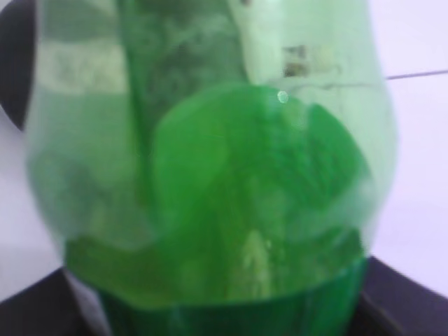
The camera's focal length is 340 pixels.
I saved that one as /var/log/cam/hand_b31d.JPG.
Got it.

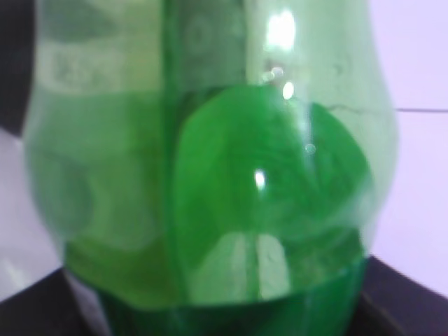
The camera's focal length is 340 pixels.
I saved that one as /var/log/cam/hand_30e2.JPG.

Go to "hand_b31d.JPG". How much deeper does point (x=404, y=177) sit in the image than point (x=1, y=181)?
About 16.0cm.

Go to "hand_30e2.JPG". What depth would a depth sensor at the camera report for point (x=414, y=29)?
Roughly 31.1cm from the viewpoint.

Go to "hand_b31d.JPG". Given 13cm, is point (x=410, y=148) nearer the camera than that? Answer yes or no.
No.

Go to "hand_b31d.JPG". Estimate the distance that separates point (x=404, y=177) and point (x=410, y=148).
Somewhere around 2.5cm.

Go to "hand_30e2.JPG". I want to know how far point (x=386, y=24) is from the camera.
Its depth is about 31.4cm.

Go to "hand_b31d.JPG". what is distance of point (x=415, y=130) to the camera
Around 29.1cm.

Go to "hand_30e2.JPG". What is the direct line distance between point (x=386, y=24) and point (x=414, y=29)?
Roughly 2.5cm.

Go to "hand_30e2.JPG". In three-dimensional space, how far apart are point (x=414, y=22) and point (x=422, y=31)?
Just about 1.1cm.

